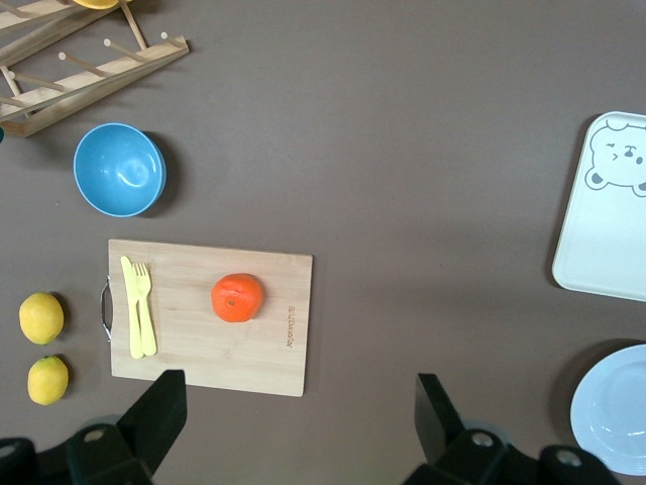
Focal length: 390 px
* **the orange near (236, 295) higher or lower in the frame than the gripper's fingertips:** higher
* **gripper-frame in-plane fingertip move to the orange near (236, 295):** 4.7 in left and 1.7 in down
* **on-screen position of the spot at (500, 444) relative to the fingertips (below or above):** below
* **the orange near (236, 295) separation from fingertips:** 16.6 in
